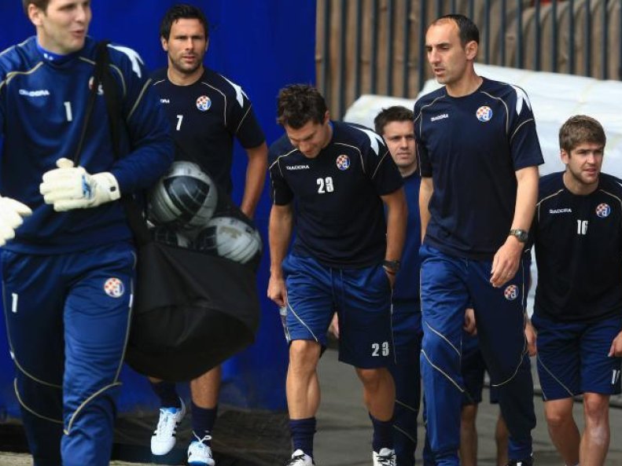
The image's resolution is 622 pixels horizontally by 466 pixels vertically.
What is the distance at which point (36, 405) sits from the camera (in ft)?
41.0

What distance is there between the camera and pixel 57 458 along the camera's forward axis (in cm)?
1281

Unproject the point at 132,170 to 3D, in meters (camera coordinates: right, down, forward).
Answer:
(-0.66, -0.23, 11.86)

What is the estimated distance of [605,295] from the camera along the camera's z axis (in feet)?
51.1

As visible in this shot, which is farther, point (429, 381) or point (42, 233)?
point (429, 381)

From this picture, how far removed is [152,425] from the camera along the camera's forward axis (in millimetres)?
18352

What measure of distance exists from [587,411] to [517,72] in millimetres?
9063

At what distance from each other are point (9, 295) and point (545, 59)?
13.8 meters

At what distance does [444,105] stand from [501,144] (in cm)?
40

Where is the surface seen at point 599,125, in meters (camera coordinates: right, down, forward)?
(1.38, -0.52, 15.41)

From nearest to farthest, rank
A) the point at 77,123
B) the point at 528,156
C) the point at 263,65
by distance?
the point at 77,123
the point at 528,156
the point at 263,65

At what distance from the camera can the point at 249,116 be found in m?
16.8

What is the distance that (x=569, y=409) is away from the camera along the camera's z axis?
1580 centimetres

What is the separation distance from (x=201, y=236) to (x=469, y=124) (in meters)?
2.95

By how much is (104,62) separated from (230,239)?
861 mm

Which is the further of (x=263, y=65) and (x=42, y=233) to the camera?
(x=263, y=65)

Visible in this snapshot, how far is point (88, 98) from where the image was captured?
39.2 feet

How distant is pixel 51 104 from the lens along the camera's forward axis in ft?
39.0

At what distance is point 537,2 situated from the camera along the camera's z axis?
2486 centimetres

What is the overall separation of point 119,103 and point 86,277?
0.66m

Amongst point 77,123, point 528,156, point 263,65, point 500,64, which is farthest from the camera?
point 500,64

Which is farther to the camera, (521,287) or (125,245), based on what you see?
(521,287)

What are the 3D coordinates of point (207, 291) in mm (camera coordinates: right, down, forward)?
(-386, 216, 11957)
